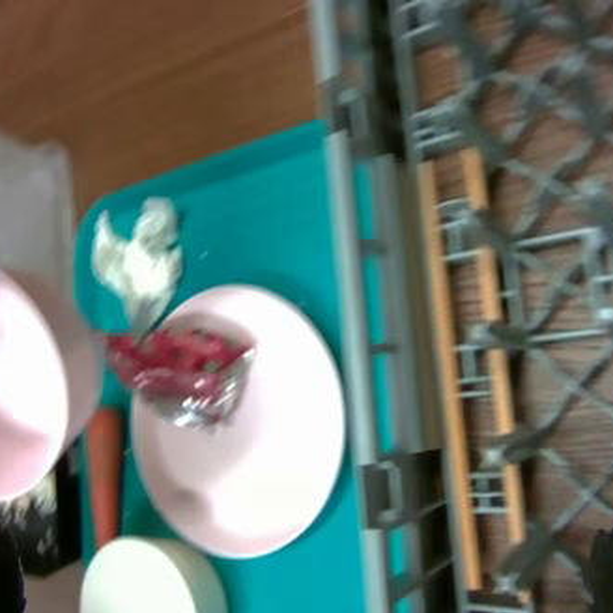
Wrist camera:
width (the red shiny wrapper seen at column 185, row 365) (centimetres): 6.6
